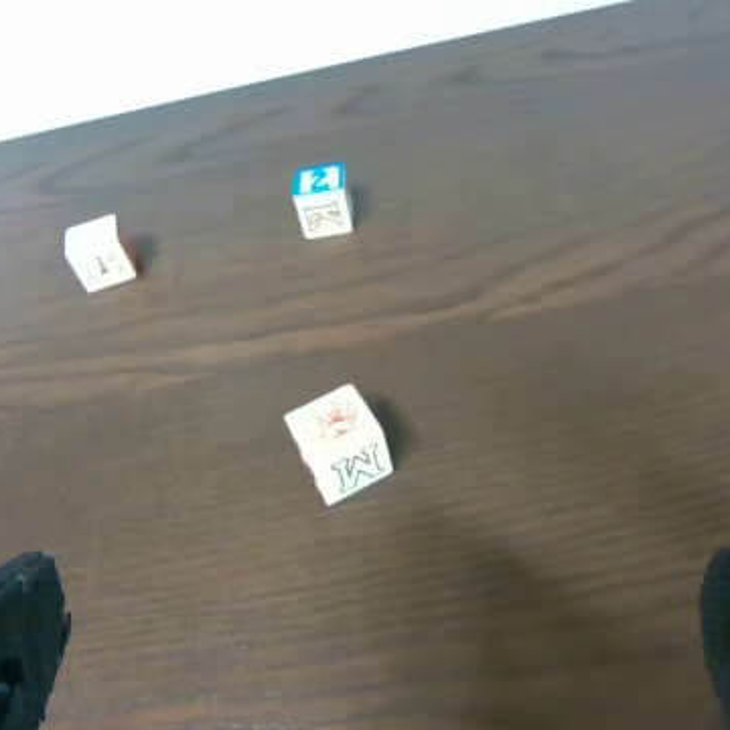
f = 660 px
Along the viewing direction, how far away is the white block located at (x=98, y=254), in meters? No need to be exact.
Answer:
0.38 m
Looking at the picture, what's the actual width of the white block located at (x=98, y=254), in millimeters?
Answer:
33 mm
